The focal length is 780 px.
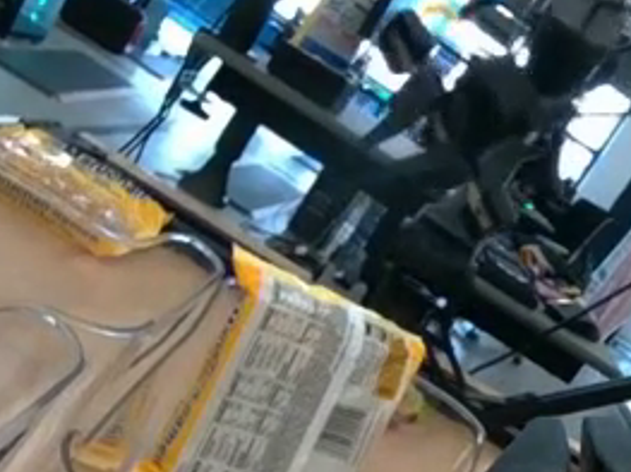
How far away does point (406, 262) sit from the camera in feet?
2.515

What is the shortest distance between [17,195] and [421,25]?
32.7 centimetres

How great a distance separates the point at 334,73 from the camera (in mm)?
1256

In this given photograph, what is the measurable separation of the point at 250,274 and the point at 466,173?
0.277 metres

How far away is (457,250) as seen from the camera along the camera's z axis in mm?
747

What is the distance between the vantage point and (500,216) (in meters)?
0.598

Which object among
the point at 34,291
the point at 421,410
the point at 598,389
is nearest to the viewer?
the point at 34,291

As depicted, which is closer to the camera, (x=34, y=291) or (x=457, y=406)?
(x=34, y=291)

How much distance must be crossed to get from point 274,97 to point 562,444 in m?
1.134

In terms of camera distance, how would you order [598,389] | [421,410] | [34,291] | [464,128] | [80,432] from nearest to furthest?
[80,432], [34,291], [464,128], [421,410], [598,389]

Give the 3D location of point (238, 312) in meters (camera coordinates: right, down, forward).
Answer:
(-0.033, 0.036, 0.378)

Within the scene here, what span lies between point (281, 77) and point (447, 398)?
26.60 inches

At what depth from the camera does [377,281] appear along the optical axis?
0.785 metres

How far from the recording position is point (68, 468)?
393 millimetres

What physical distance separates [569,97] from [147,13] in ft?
14.946

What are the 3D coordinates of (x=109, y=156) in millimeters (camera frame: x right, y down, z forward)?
(-200, -77, 871)

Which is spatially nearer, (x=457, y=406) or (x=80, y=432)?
(x=80, y=432)

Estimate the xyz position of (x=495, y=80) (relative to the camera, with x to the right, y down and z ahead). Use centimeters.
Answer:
(13.5, -11.7, 58.0)

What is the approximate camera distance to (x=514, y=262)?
1253 millimetres

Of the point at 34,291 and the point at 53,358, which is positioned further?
the point at 34,291

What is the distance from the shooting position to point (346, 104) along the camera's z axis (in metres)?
1.266

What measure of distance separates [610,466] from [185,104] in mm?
1271

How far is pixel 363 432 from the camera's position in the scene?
392 millimetres
